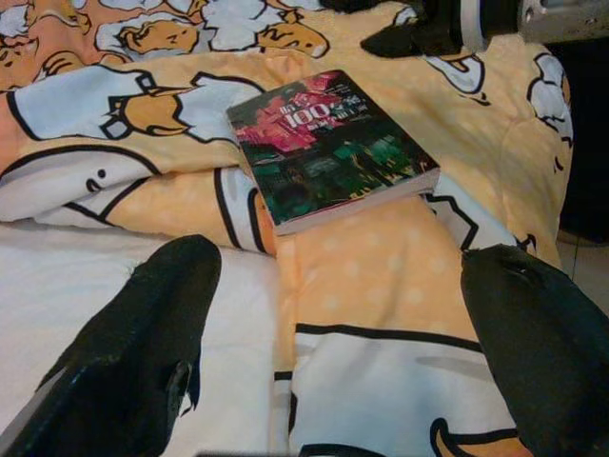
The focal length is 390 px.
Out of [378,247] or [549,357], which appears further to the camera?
[378,247]

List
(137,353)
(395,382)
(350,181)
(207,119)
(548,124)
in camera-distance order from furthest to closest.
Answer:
(548,124) → (207,119) → (350,181) → (395,382) → (137,353)

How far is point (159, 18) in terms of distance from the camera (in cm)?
59.1

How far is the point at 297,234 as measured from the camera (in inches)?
11.37

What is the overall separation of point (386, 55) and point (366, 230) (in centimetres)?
14.5

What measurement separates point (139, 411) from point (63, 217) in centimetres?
30.1

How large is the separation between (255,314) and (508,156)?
32.3 centimetres

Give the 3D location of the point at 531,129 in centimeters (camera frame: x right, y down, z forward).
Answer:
(27.2, -12.2, 46.1)

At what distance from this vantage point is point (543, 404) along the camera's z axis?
6.9cm

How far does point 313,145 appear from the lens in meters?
0.34

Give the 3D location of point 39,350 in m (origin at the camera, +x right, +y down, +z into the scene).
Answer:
(-0.182, 0.082, 0.261)

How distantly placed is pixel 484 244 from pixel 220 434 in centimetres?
23.3

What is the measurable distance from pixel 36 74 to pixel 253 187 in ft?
1.18

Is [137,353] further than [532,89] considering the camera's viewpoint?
No

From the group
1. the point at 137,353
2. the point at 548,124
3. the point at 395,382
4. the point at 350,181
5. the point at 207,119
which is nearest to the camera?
the point at 137,353

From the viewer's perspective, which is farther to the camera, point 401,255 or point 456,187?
point 456,187

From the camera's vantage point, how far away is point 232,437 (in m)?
0.23

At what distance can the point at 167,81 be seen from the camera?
41.0 centimetres

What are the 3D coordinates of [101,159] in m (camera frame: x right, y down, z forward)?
(-0.164, -0.057, 0.304)

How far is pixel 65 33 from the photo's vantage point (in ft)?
1.75

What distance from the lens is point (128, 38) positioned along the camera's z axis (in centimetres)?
54.5

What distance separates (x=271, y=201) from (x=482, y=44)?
0.18 metres

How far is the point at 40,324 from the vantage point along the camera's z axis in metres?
0.27
